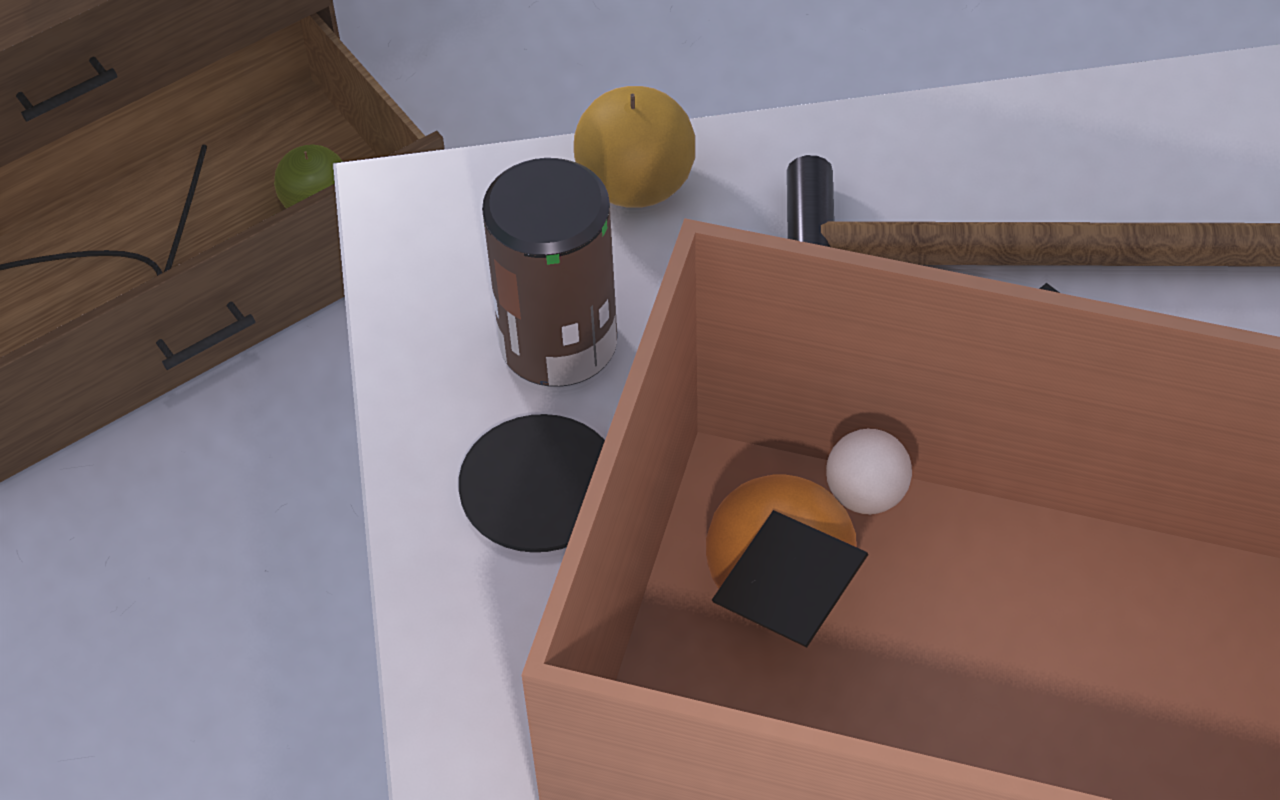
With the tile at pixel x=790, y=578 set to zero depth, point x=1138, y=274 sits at 21 cm.
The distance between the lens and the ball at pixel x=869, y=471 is 112 cm.
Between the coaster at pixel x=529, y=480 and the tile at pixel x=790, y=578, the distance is 19 cm.
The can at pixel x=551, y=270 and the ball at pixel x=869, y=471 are 19 cm apart.
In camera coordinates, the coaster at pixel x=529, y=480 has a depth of 121 cm.
